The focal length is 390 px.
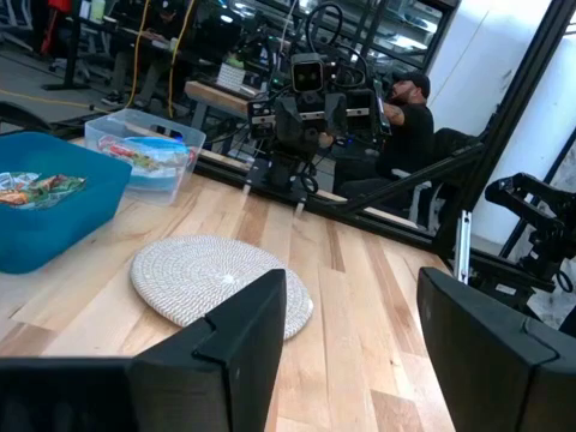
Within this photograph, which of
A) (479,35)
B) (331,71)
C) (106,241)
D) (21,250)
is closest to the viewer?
(21,250)

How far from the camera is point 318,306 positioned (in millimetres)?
462

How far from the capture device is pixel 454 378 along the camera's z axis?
0.265ft

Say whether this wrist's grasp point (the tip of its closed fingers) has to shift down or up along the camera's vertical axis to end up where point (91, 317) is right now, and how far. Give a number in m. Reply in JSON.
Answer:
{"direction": "down", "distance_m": 0.063}

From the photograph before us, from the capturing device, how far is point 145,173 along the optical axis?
56.4cm

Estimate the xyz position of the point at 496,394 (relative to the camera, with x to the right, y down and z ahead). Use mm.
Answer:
(37, 31, 65)

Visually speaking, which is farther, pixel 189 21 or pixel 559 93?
pixel 559 93

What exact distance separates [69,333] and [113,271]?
9.4 centimetres

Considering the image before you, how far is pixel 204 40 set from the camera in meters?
2.706

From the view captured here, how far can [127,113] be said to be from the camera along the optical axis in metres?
0.686

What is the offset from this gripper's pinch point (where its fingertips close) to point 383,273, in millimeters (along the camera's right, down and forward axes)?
(135, 72, 509)

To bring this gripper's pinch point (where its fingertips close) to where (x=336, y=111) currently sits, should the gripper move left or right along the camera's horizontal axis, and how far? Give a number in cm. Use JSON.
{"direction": "right", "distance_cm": 5.0}

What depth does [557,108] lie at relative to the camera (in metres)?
2.995

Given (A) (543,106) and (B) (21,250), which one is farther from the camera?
(A) (543,106)

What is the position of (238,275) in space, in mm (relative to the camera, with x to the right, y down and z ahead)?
(-56, 68, 452)

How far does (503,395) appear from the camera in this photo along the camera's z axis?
63 mm

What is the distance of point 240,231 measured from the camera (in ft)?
1.918

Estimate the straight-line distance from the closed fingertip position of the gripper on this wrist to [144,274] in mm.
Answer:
331

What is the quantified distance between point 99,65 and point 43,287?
12.578 ft

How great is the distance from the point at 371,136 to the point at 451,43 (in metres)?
3.462

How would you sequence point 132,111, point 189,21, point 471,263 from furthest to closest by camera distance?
point 189,21, point 471,263, point 132,111

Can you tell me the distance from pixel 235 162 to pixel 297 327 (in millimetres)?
531

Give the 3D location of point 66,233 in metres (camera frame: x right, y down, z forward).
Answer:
(-0.208, 0.016, 0.383)

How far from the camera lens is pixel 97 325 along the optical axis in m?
0.325

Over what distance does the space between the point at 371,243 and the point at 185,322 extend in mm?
451

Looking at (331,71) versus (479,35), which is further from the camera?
(479,35)

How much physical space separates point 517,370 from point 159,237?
47.1 centimetres
